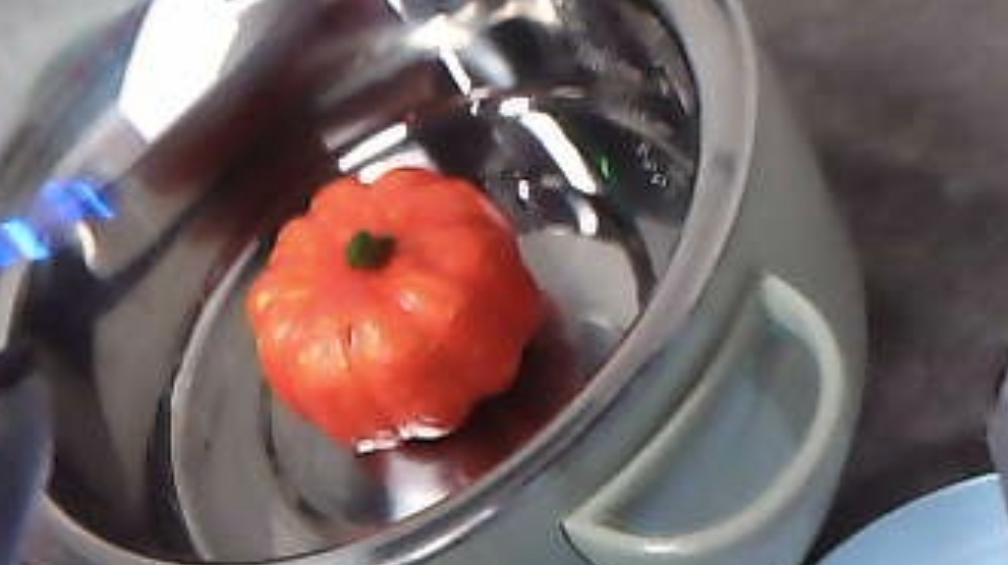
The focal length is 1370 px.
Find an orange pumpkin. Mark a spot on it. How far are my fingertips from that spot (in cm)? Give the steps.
Where the fingertips would meet: at (521, 380), depth ≈ 13.4 cm
Orange pumpkin: at (392, 300), depth ≈ 37.0 cm
Forward = object depth - fingertip depth = 37.0 - 13.4 = 23.6 cm
Right of the fingertips ≈ -3.5 cm
Down from the fingertips ≈ 2.4 cm
Straight-line distance = √(forward² + right² + down²) = √(23.6² + (-3.5)² + 2.4²) = 24.0 cm
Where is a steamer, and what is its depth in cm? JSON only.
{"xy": [743, 392], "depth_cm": 30.6}
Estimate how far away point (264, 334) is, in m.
0.384
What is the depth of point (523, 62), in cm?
44.5
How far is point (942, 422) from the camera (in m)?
0.396
